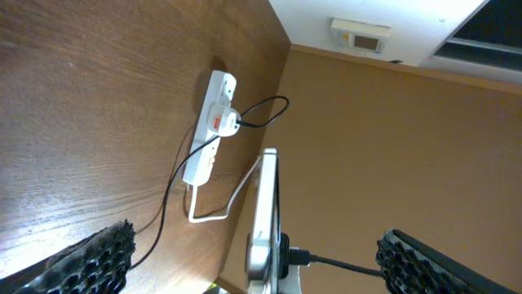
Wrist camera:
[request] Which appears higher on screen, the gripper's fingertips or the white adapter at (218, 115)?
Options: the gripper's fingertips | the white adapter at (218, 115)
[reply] the white adapter at (218, 115)
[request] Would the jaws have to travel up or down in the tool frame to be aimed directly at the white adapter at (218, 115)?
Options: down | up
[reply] down
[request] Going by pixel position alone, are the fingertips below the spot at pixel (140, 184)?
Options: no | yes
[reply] yes
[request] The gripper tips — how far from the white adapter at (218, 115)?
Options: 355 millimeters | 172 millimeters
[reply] 355 millimeters
